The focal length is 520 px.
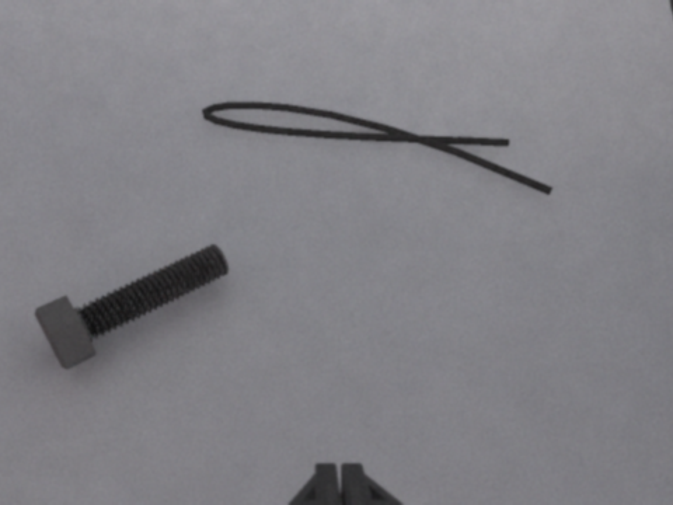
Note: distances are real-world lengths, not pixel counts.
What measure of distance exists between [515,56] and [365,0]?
188 mm

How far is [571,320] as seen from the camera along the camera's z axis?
311 mm

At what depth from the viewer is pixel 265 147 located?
1.300 ft

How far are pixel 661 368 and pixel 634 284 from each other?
0.200 feet

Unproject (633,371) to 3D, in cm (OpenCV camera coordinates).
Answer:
(15.8, 6.4, 29.2)

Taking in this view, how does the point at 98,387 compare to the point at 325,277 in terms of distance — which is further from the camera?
the point at 325,277

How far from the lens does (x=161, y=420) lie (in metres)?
0.242

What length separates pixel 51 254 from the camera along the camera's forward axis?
0.302 m

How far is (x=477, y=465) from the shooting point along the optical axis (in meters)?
0.245

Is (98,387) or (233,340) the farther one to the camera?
(233,340)

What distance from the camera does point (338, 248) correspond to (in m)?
0.331

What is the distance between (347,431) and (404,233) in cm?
14.4

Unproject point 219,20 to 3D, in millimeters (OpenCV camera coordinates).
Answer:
(-123, -243, 541)

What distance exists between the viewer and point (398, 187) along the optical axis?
0.380 metres

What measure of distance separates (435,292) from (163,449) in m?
0.173

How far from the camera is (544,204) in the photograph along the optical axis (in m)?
0.383
